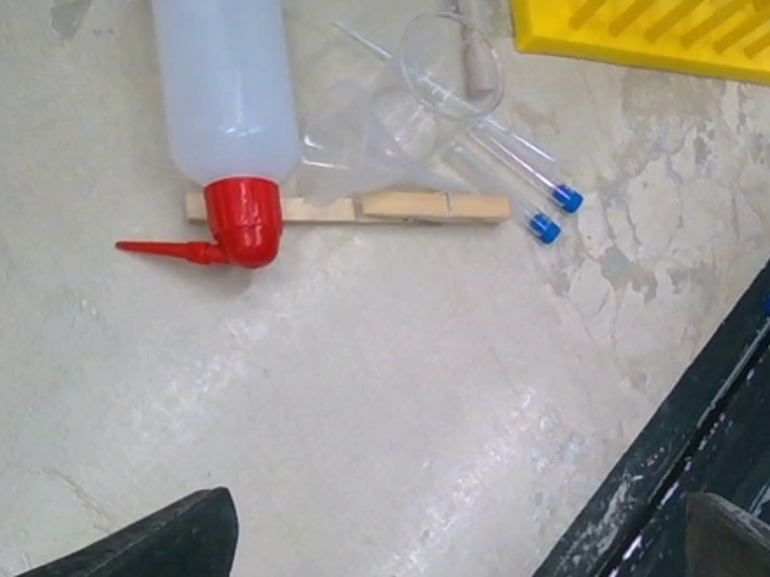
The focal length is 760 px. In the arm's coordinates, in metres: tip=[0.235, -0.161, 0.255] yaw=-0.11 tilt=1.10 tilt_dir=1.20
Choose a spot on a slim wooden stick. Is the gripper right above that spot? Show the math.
Slim wooden stick: pixel (356, 208)
Spot straight below the gripper: (251, 521)
Offset right in the picture ≈ 0.042 m
Offset up in the picture ≈ 0.165 m
Picture right, in the arm's axes = (cos(yaw), sin(yaw)) = (cos(-0.11), sin(-0.11)) = (0.994, -0.110)
Picture up, in the arm's axes = (-sin(yaw), cos(yaw)) = (0.110, 0.994)
Move = offset right × picture right + offset up × picture up = 0.042 × (0.994, -0.110) + 0.165 × (0.110, 0.994) = (0.060, 0.159) m
Goal = tip + move = (0.235, -0.161) + (0.060, 0.159) = (0.295, -0.002) m
Distance to move = √(0.060² + 0.159²) = 0.170 m
Lined up (within 0.02 m)? 0.170 ≥ 0.02, so no
